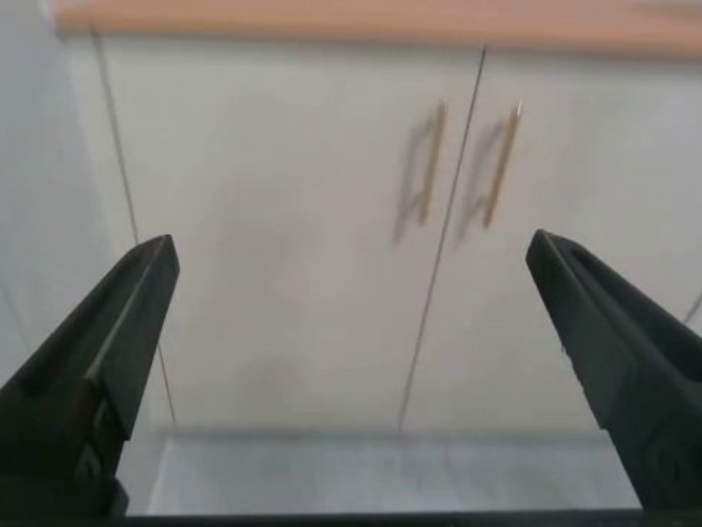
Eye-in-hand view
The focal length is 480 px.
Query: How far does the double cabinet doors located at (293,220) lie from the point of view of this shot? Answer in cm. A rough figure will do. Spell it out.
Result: sixty-one centimetres
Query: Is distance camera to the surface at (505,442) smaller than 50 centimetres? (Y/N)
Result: N
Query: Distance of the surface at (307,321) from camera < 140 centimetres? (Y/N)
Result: Y
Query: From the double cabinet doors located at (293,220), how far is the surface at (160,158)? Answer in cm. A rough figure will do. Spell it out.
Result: eighteen centimetres
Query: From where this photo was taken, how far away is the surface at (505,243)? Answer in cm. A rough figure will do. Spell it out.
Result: sixty-seven centimetres
